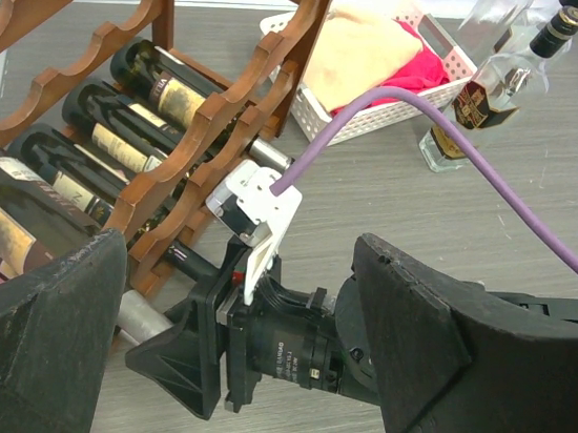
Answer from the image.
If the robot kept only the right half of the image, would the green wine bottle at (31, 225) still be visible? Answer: No
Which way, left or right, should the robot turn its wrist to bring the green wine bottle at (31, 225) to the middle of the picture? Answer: Left
